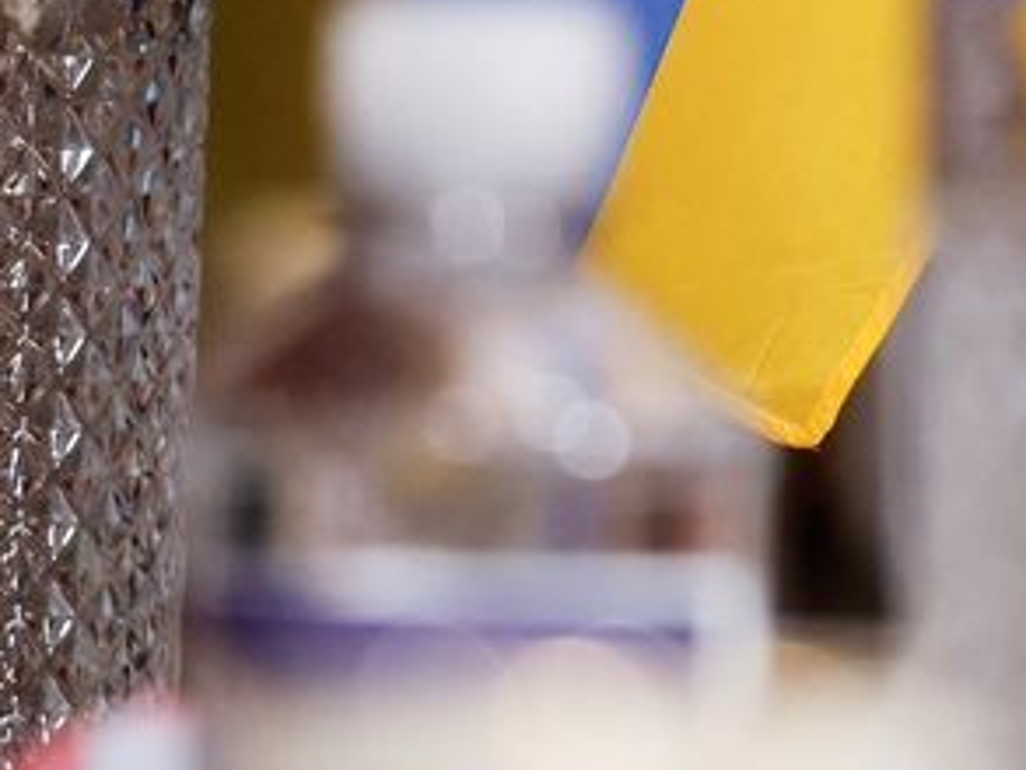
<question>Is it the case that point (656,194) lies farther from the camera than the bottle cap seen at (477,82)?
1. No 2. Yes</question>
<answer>2.</answer>
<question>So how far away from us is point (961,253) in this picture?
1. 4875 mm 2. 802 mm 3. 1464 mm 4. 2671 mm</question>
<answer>2.</answer>
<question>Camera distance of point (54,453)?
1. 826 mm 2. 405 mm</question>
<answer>1.</answer>
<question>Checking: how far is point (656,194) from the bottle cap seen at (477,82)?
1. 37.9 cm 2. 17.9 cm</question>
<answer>2.</answer>
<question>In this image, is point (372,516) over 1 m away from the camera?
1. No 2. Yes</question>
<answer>1.</answer>
